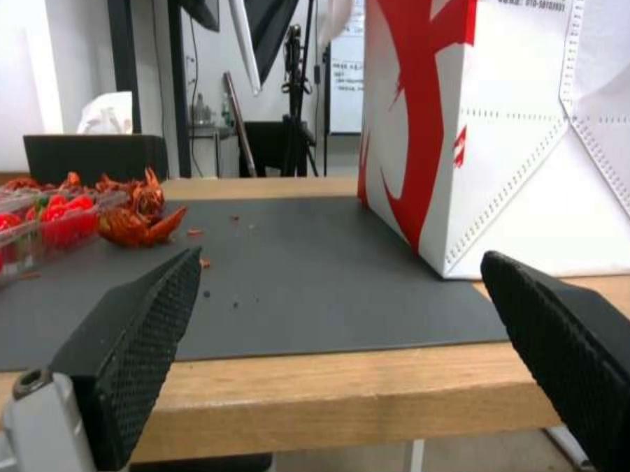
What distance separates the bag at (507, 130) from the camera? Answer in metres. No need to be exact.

0.25

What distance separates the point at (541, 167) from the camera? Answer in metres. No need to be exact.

0.26

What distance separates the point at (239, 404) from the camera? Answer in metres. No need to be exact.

0.15

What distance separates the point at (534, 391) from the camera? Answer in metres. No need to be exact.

0.16

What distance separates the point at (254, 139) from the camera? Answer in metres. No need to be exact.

2.78

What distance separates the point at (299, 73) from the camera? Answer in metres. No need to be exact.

2.03

